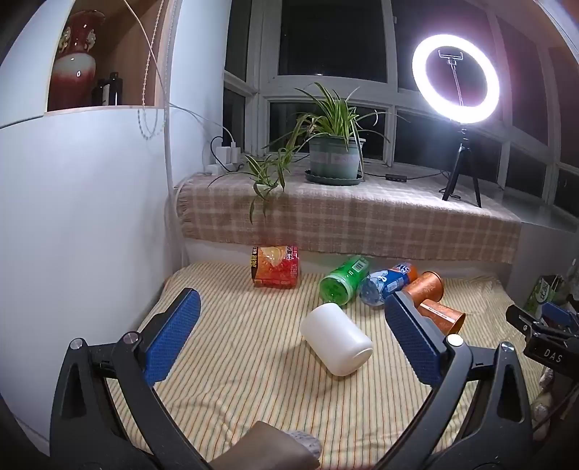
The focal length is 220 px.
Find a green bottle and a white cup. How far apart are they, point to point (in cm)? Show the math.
Green bottle: at (338, 286), depth ≈ 39.5 cm
White cup: at (332, 335), depth ≈ 27.4 cm
Offset across the image ≈ 5.0 cm
Depth offset = 39.5 - 27.4 = 12.1 cm
Distance = √(offset across the image² + depth offset²) = √(5.0² + 12.1²) = 13.1 cm
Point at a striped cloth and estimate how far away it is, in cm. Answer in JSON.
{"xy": [246, 366], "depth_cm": 28.2}
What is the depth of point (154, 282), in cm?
45.6
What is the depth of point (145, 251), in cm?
42.5
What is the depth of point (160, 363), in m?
0.063
